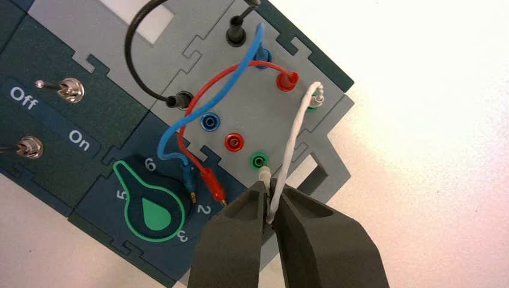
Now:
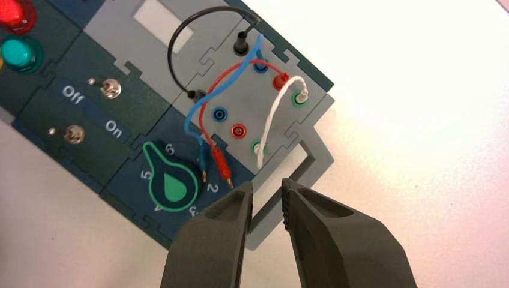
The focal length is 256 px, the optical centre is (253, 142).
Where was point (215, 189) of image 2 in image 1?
[207, 211]
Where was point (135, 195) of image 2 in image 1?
[112, 219]
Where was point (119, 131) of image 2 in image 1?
[86, 143]
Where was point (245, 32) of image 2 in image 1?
[240, 17]
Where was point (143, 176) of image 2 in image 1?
[120, 196]
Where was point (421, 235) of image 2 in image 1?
[438, 244]
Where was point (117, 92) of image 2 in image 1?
[79, 94]
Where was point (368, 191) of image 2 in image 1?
[383, 197]
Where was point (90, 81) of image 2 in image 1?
[38, 83]
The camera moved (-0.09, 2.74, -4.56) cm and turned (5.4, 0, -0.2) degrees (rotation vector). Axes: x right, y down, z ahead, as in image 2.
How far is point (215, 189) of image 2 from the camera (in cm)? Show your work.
In image 1: (207, 211)
Lens distortion: small
Without the rotation = (207, 211) rotated by (-5.4, 0, 0.2) degrees = (205, 237)
Shift in y = 237 − 189 = 48 px
Pixels from centre = 237 − 142 = 95 px
Depth = (focal length × move down − pixels from centre × move ahead) ÷ shift = (256 × 2.74 − 95 × (-4.56)) ÷ 48 = (701.44 − (-433.2)) ÷ 48 = 1134.64 ÷ 48 = 23.6 cm
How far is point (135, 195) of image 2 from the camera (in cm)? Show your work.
In image 1: (112, 219)
Lens distortion: small
Without the rotation = (112, 219) rotated by (-5.4, 0, 0.2) degrees = (107, 246)
Shift in y = 246 − 195 = 51 px
Pixels from centre = 246 − 142 = 104 px
Depth = (focal length × move down − pixels from centre × move ahead) ÷ shift = (256 × 2.74 − 104 × (-4.56)) ÷ 51 = (701.44 − (-474.24)) ÷ 51 = 1175.68 ÷ 51 = 23.1 cm
